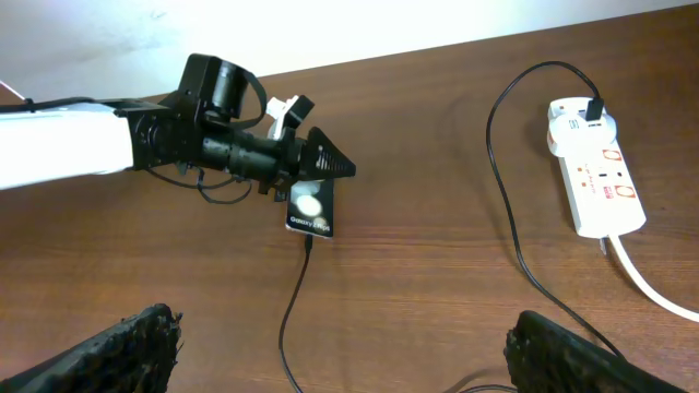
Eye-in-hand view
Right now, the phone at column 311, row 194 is 41.2 centimetres from the gripper tips.
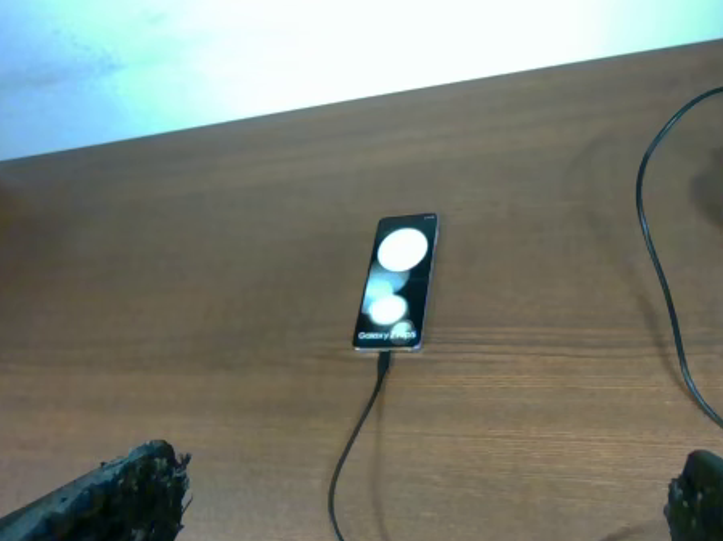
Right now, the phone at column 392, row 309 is 43.3 centimetres from the gripper tips.
